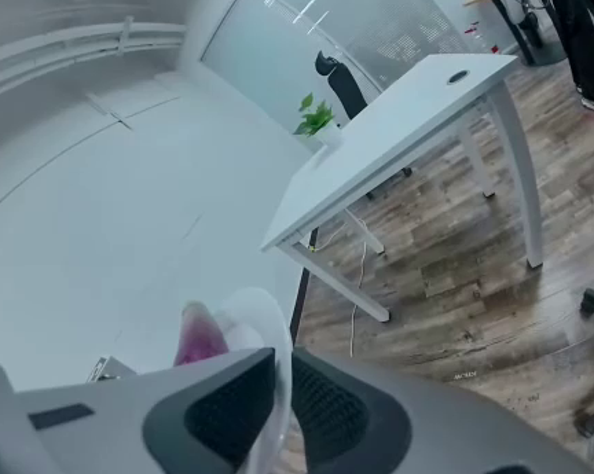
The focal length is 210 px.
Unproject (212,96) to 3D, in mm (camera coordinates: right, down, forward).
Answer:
(-1050, -1798, 2264)

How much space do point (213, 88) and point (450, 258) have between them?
10.036 ft

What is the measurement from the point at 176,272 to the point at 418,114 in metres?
1.380

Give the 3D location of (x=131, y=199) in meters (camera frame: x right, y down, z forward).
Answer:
(-1.115, -0.266, 1.169)

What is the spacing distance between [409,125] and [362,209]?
1.503 meters

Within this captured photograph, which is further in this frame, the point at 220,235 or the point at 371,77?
the point at 371,77

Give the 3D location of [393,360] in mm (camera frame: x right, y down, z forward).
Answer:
(466, 580, 845)

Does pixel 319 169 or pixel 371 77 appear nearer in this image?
pixel 319 169

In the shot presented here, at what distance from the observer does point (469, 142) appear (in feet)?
2.571

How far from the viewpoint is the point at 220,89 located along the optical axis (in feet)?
7.488

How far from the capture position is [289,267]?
69.38 inches

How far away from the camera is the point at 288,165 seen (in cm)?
245.9

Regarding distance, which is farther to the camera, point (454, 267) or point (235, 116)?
point (235, 116)

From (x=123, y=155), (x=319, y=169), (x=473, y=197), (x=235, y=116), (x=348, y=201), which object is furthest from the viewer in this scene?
(x=235, y=116)

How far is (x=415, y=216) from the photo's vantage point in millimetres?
1308

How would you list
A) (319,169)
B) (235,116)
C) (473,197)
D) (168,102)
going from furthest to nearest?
(235,116) > (168,102) > (473,197) > (319,169)

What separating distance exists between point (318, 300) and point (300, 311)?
18.1 cm

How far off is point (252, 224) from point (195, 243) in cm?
52.2

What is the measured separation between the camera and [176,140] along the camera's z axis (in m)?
1.630

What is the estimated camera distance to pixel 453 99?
340 millimetres

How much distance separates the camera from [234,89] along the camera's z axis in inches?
89.46

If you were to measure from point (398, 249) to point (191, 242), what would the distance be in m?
1.370

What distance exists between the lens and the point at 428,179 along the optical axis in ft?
4.619
